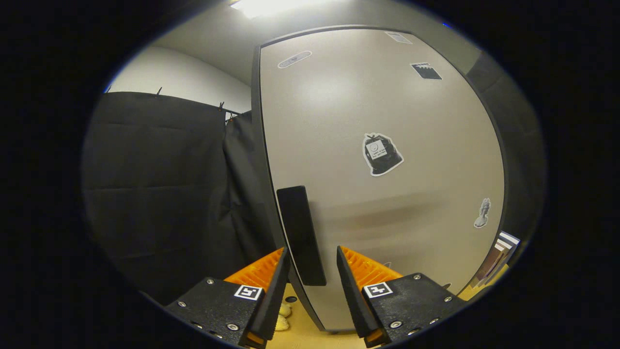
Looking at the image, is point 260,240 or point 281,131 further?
point 260,240

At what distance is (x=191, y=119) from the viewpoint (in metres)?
0.699

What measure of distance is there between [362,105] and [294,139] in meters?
0.092

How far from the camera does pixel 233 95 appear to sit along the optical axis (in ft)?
4.706

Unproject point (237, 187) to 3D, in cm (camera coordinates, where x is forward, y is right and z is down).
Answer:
(82.7, -43.5, 4.6)

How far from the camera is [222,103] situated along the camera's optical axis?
38.88 inches

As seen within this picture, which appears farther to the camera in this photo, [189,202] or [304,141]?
[189,202]

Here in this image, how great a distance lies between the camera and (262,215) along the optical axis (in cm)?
77.2

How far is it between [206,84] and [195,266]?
176.4 centimetres

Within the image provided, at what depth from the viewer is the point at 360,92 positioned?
0.518 ft

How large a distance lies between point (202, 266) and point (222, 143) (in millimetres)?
877

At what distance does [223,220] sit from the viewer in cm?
74.3

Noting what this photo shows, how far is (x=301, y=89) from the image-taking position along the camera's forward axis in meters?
0.175

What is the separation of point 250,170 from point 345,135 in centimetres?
77.6

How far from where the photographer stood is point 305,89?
0.174m

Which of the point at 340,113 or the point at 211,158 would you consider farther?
the point at 211,158

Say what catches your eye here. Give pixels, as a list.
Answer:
- wooden tabletop [310, 334]
- black vertical handle [301, 232]
- cabinet door [378, 111]

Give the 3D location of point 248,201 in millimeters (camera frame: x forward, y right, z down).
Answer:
(796, -349, 126)
